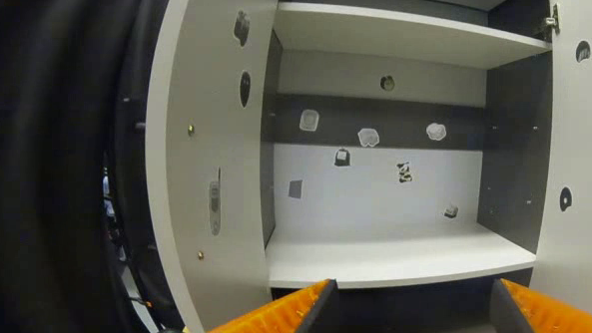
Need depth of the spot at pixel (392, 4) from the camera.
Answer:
The depth is 61.2 cm.
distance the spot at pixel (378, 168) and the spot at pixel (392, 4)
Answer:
Looks like 42.6 cm.
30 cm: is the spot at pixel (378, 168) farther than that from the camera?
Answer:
Yes
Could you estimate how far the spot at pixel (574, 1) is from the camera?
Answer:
28.7 cm.
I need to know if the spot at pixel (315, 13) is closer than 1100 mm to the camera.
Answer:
Yes
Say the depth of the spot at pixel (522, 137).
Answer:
The spot at pixel (522, 137) sits about 47.5 cm away.
